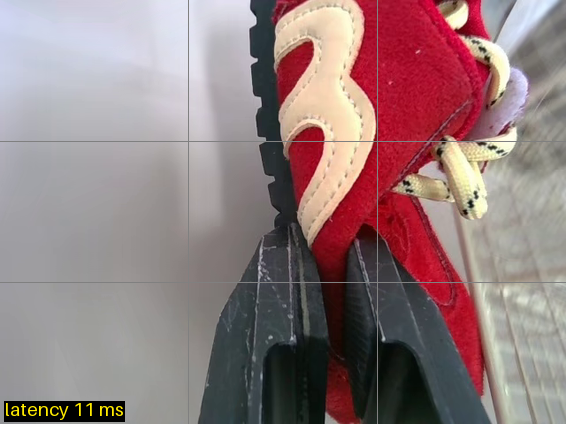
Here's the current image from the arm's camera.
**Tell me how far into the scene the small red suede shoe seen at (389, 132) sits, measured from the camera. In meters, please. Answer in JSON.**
{"estimate_m": 0.073}

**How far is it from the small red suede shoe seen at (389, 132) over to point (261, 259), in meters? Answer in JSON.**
{"estimate_m": 0.037}

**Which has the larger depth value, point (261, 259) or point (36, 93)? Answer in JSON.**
{"estimate": "point (36, 93)"}

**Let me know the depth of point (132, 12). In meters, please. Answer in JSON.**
{"estimate_m": 0.143}

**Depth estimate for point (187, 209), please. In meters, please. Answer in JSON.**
{"estimate_m": 0.126}

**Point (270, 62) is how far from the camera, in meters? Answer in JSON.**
{"estimate_m": 0.106}

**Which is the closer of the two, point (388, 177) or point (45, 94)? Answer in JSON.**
{"estimate": "point (388, 177)"}

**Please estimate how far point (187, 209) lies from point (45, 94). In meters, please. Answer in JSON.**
{"estimate_m": 0.060}

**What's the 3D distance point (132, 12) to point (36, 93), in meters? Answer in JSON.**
{"estimate_m": 0.056}

